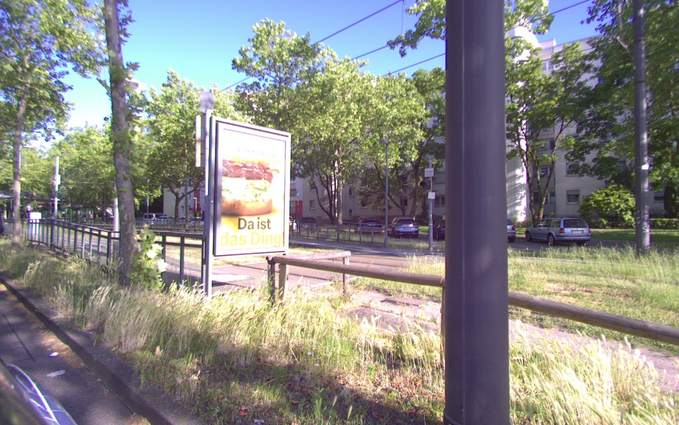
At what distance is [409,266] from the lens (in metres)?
10.6

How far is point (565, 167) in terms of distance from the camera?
38.3 m

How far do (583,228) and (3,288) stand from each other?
22160mm

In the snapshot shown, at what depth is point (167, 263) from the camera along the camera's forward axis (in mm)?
5616

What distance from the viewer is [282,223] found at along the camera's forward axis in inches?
244

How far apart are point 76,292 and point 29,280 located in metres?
1.53

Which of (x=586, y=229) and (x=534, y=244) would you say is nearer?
(x=586, y=229)

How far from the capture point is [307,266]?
1082cm

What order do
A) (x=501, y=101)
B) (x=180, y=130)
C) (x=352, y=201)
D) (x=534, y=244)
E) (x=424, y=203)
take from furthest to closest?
(x=352, y=201)
(x=424, y=203)
(x=180, y=130)
(x=534, y=244)
(x=501, y=101)

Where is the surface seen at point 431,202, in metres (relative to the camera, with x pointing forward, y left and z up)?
(46.79, -11.47, 1.24)

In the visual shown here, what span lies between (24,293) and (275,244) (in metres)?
4.52

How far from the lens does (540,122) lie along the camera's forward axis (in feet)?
94.1

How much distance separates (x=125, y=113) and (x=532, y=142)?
34002mm

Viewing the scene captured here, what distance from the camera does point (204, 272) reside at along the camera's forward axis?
29.8 feet

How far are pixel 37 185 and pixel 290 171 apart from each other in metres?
79.9

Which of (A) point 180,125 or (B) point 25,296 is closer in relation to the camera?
(B) point 25,296

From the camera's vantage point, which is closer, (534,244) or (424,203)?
(534,244)

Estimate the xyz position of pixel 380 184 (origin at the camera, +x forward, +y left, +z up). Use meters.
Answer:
(37.99, -4.14, 2.77)

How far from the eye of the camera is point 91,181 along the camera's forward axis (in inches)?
2176

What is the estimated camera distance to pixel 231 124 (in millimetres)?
5537

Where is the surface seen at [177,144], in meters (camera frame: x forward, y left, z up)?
(34.93, 15.09, 6.10)

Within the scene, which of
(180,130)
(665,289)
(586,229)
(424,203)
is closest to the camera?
(665,289)

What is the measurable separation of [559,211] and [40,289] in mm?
42247
